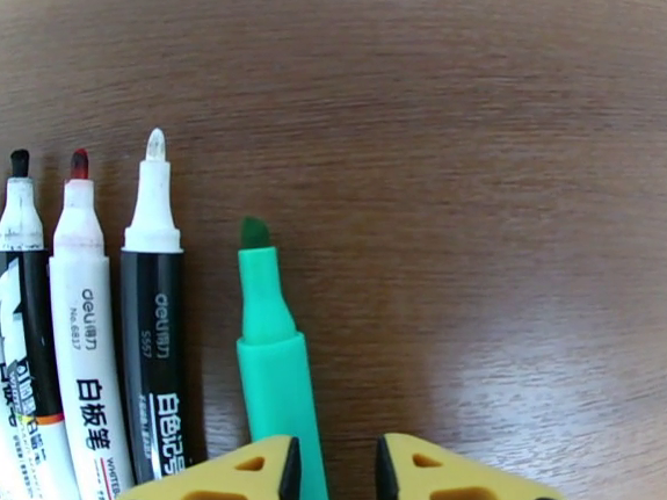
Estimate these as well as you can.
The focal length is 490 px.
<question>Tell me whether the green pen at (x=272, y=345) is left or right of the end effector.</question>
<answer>left</answer>
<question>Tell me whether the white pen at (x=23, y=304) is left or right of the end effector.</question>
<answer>left</answer>
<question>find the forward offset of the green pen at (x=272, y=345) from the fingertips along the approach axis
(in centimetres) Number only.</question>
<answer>1.5</answer>
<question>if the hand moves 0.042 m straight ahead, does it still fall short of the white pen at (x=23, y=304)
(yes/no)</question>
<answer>No</answer>
